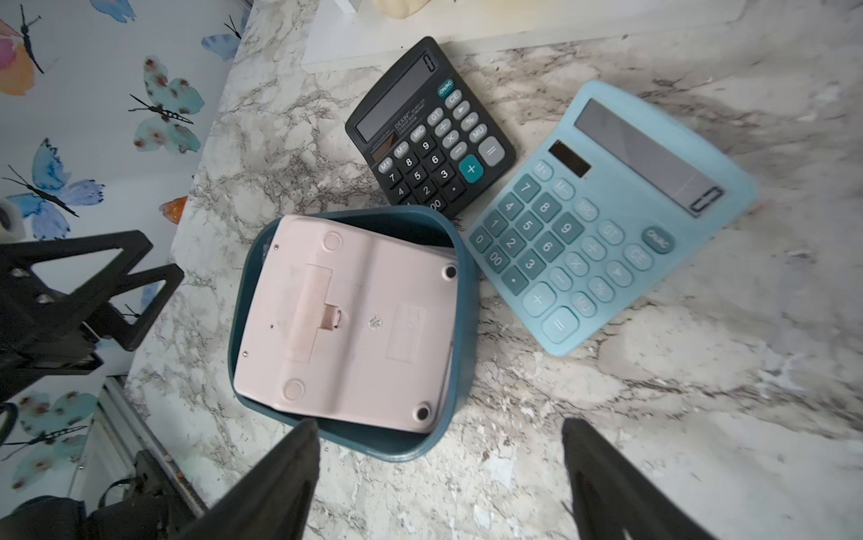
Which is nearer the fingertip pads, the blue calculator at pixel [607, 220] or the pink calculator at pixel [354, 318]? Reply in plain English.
It's the pink calculator that's closer.
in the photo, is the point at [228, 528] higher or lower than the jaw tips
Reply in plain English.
In the photo, the point at [228, 528] appears lower than the jaw tips.
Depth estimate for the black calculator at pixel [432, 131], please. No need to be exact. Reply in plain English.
About 28 cm.
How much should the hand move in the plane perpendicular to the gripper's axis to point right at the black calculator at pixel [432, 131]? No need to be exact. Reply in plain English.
It needs 0 cm left and 7 cm up.
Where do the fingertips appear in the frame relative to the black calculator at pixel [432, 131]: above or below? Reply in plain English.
In the frame, the fingertips are below the black calculator at pixel [432, 131].
